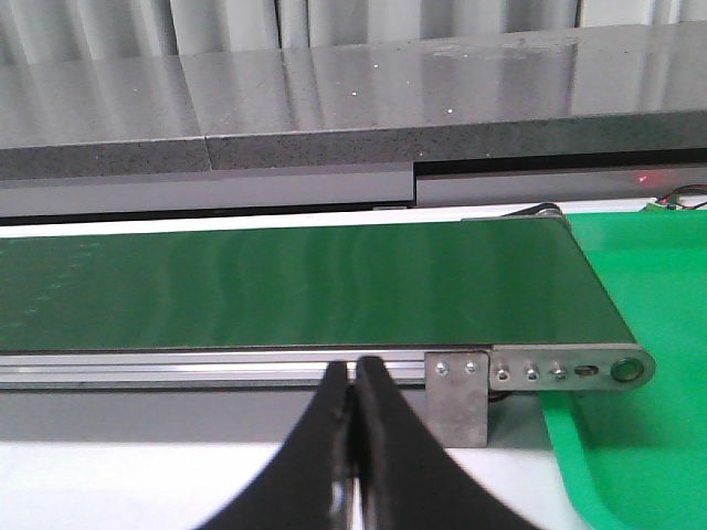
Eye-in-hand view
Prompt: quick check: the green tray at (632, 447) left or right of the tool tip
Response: Measured against the claw, the green tray at (632, 447) lies right.

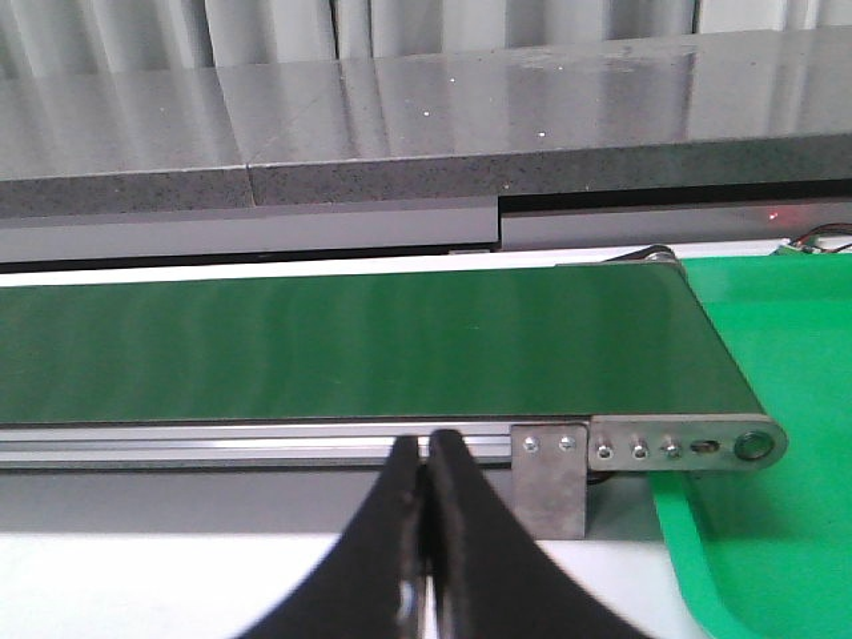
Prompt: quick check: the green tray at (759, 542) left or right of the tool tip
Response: Measured against the claw, the green tray at (759, 542) lies right.

